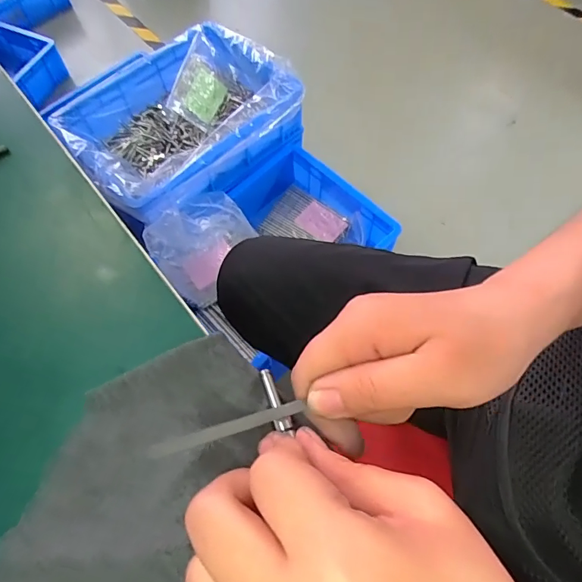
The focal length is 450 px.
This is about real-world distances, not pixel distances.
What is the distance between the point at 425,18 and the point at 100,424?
1.63m

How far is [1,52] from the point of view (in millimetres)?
1172

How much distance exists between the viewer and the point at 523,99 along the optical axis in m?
1.43

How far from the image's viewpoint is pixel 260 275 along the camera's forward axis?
47.1 cm

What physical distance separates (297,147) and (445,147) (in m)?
0.87

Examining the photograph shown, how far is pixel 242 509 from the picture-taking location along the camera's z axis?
138mm

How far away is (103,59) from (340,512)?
159.6 cm

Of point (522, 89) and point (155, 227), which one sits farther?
point (522, 89)

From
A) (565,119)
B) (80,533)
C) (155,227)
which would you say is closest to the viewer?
(80,533)

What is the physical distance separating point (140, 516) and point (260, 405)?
0.06m

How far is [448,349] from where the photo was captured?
0.17m

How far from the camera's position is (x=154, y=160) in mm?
877

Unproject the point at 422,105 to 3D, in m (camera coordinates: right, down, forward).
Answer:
(0.441, -0.625, 1.510)

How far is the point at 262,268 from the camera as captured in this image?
0.47m

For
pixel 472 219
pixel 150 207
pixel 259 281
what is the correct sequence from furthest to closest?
pixel 472 219 > pixel 150 207 > pixel 259 281

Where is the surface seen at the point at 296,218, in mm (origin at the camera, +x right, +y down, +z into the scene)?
(12, -151, 932)

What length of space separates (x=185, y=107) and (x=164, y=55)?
11.6 centimetres

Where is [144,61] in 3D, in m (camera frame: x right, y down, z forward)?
(-0.277, -0.435, 0.852)

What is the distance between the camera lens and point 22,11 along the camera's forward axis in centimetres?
119.8

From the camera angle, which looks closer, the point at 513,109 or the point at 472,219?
the point at 513,109

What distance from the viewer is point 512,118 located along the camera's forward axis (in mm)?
1443

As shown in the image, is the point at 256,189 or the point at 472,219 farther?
the point at 472,219

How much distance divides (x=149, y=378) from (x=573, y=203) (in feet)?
5.74
